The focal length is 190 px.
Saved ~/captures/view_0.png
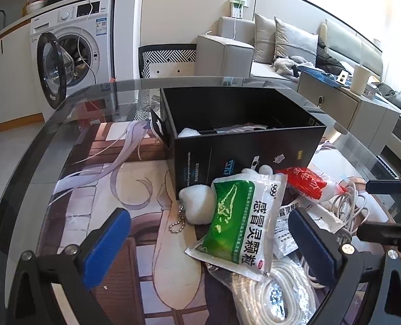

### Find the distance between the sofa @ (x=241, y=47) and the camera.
872 mm.

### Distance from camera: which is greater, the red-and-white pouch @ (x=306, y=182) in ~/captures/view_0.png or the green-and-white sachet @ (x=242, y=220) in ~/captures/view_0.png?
The red-and-white pouch.

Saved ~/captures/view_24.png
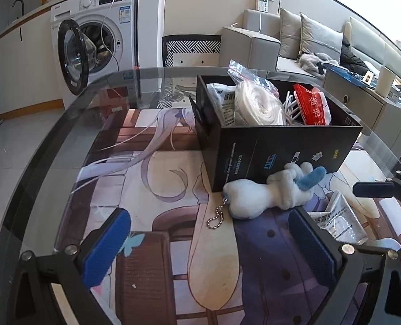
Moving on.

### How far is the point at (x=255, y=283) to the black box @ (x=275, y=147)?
113 mm.

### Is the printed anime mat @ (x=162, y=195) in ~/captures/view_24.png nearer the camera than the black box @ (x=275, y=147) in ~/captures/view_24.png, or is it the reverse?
The black box.

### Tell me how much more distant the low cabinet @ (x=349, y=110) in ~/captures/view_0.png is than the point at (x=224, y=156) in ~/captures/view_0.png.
437 mm.

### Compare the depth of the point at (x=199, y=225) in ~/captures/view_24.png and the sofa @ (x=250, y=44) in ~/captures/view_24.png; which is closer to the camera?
The point at (x=199, y=225) in ~/captures/view_24.png.

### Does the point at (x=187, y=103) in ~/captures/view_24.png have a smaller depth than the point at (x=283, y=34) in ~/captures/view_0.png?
Yes.

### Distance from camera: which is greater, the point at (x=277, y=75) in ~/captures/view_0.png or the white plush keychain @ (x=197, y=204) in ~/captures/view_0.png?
The point at (x=277, y=75) in ~/captures/view_0.png.

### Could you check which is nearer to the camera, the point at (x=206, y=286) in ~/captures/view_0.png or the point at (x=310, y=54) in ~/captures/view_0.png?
The point at (x=206, y=286) in ~/captures/view_0.png.

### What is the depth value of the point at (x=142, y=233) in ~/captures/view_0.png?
155 mm.

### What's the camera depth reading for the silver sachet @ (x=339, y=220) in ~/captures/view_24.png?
145 mm.

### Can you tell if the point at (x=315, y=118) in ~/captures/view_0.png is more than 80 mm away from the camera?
Yes.

